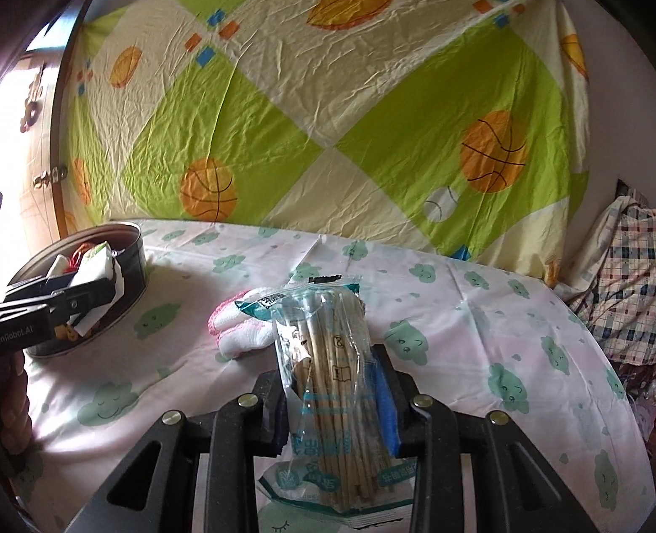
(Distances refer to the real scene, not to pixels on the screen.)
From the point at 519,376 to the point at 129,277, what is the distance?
449mm

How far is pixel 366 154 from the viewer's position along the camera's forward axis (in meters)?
0.412

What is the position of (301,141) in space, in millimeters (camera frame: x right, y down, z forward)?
(-46, -215, 407)

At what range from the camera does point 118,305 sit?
0.733ft

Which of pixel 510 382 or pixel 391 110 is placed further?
pixel 391 110

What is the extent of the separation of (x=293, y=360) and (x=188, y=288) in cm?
26.6

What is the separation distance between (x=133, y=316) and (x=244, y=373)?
16.8 cm

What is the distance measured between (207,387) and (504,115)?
21.93 inches

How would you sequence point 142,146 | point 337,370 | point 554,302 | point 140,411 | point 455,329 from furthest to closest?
1. point 142,146
2. point 554,302
3. point 455,329
4. point 140,411
5. point 337,370

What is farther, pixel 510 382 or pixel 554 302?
pixel 554 302

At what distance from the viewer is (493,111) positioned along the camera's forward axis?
0.319 meters

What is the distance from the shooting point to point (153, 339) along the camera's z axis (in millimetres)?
210

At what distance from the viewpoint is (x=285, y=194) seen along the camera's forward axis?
473 mm

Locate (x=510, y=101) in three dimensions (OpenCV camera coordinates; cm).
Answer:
(31.2, -29.7, 29.7)

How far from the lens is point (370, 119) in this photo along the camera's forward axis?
37.3 centimetres

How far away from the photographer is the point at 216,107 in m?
0.389

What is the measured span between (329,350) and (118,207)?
0.772 m

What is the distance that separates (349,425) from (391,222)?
1.379ft

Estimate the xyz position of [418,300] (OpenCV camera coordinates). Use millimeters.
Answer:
(114, 42, 310)

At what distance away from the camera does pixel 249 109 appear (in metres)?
0.386

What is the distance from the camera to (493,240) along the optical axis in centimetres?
41.7

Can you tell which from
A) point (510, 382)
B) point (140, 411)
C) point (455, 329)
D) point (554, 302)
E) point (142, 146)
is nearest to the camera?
point (140, 411)

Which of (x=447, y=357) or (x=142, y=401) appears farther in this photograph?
(x=447, y=357)
